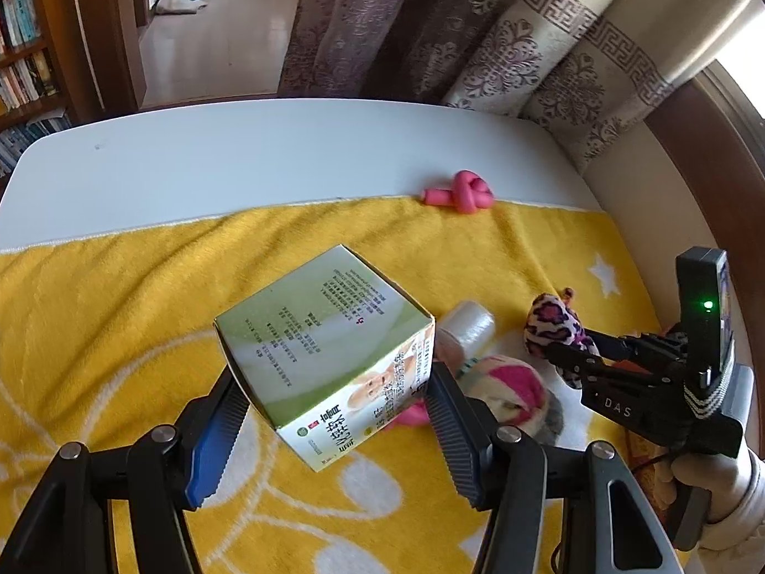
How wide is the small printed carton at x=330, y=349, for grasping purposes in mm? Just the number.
53
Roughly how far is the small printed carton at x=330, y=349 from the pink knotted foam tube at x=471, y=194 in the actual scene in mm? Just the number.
267
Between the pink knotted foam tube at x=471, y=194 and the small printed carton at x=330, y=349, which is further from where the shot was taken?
pink knotted foam tube
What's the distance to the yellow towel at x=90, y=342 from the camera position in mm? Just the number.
199
